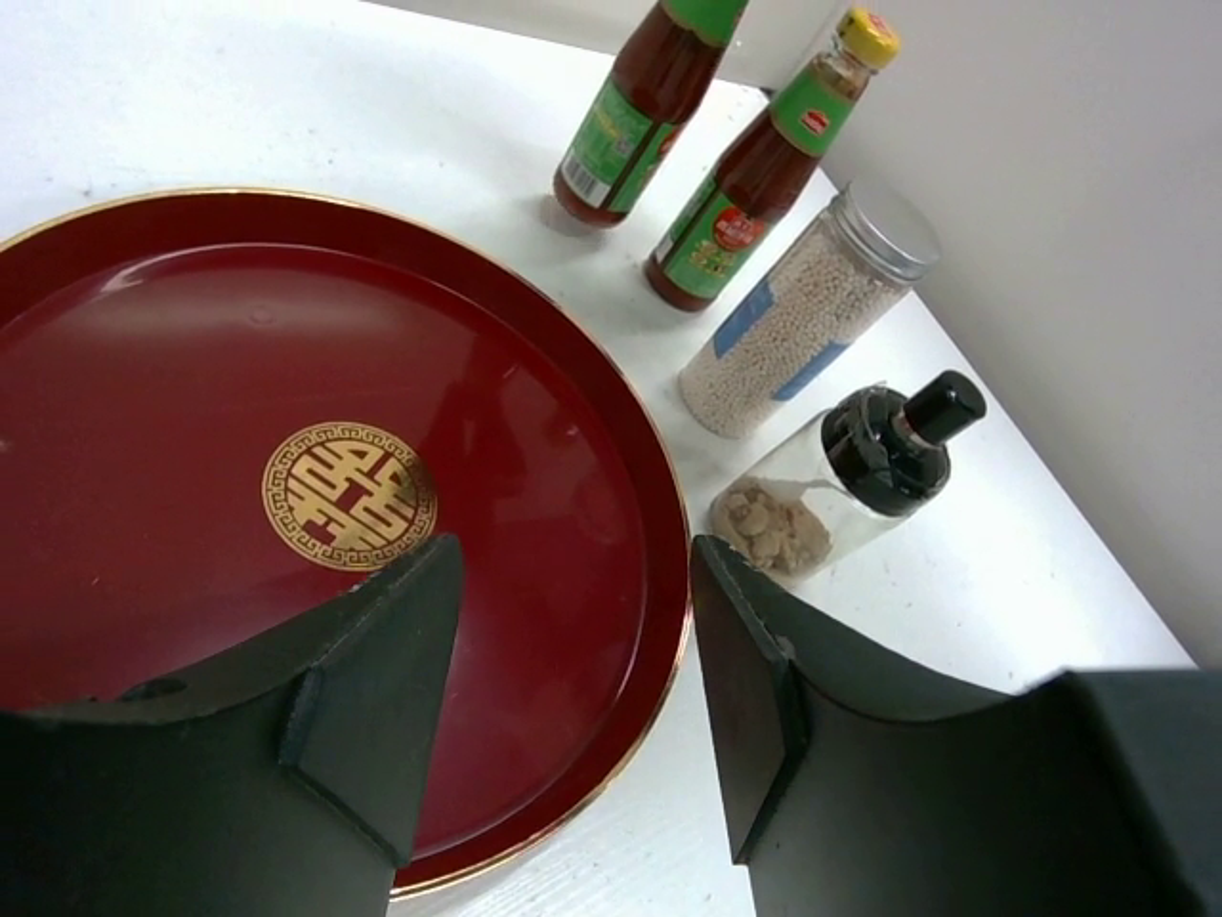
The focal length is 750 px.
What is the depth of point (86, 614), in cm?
23.9
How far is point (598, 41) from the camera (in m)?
0.665
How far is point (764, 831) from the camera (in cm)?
8.7
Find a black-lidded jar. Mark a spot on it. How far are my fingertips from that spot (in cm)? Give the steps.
Where the fingertips would meet: pixel (573, 552), depth ≈ 14.9 cm
Black-lidded jar: pixel (867, 463), depth ≈ 32.1 cm
Forward = object depth - fingertip depth = 32.1 - 14.9 = 17.2 cm
Right of the fingertips ≈ 12.2 cm
Down from the fingertips ≈ -1.9 cm
Total distance = √(forward² + right² + down²) = √(17.2² + 12.2² + (-1.9)²) = 21.2 cm
